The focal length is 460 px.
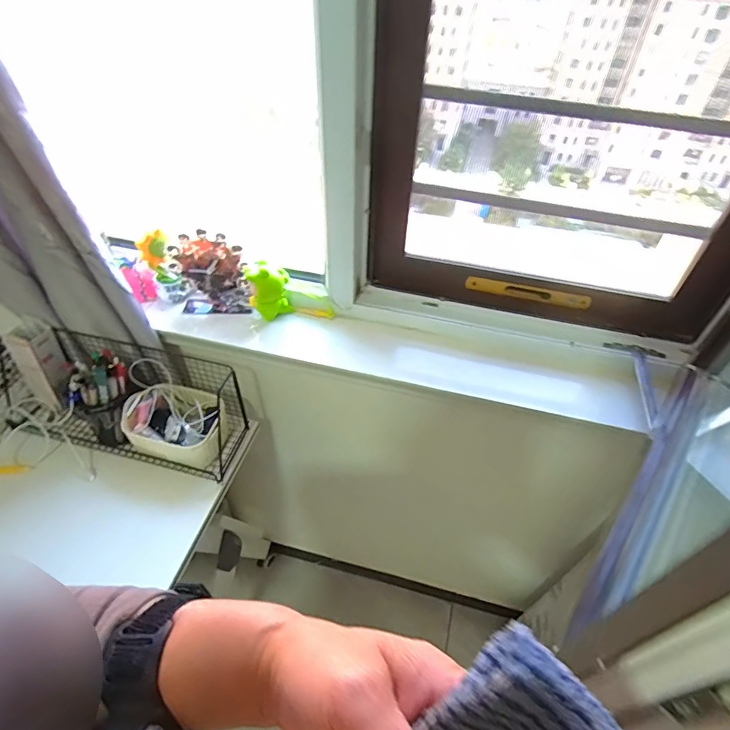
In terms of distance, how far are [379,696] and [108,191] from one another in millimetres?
819

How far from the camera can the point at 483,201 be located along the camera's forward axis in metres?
0.71

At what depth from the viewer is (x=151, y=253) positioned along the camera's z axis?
765 mm

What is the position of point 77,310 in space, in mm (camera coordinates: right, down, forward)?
(-468, -89, 748)

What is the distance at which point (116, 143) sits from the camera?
27.87 inches

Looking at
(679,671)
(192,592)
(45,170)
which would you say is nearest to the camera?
(679,671)

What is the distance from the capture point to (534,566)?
105.0 centimetres

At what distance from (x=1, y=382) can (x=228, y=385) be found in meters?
0.43

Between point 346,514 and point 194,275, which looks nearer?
point 194,275

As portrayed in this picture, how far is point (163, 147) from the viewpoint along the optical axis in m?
0.81

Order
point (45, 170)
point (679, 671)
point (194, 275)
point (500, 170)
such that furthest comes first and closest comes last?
point (194, 275) → point (500, 170) → point (45, 170) → point (679, 671)

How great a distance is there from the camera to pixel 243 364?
815 millimetres

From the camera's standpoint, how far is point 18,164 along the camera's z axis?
0.53 metres

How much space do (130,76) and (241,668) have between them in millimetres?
846

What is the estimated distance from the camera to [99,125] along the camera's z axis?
652 millimetres

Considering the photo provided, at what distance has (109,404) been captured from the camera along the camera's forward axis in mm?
743

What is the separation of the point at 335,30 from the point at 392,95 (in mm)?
107

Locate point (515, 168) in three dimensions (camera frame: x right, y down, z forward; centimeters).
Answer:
(22.4, -29.2, 67.7)

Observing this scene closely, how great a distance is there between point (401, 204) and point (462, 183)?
0.10m

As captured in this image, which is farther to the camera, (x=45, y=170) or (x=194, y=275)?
(x=194, y=275)

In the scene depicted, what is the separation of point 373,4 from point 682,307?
0.58m

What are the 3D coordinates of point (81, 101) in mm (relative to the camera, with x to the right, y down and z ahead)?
(-373, -347, 604)

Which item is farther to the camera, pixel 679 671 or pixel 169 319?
pixel 169 319
